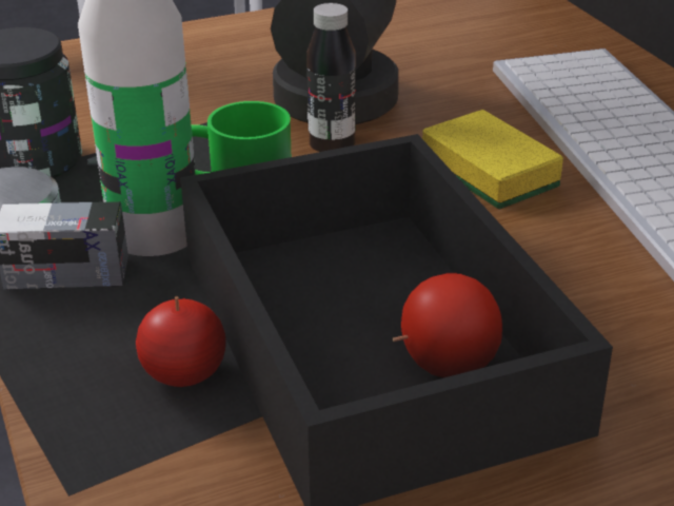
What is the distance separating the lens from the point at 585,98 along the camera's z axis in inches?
43.78

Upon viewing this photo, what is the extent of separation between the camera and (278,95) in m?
1.119

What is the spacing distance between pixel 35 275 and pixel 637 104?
23.51 inches

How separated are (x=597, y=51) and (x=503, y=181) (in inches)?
12.81

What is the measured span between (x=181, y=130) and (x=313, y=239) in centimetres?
14.2

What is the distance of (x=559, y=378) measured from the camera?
693 millimetres

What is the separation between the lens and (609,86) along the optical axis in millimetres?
1133

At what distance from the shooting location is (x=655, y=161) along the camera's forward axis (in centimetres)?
100.6

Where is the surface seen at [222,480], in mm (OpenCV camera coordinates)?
(-72, 142, 708)

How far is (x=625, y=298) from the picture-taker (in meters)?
0.863

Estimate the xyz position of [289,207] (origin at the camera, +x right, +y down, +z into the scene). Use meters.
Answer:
(-0.039, -0.037, 0.909)

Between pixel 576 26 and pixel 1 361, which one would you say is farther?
pixel 576 26

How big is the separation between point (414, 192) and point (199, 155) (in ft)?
0.759

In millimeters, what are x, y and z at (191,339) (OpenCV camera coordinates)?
(-97, 58, 750)

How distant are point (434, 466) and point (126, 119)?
0.353 m

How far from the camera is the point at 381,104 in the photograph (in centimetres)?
110.6

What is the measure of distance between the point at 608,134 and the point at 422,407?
481 millimetres

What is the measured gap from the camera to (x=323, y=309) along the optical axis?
85.0 cm

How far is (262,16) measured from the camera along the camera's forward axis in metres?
1.336
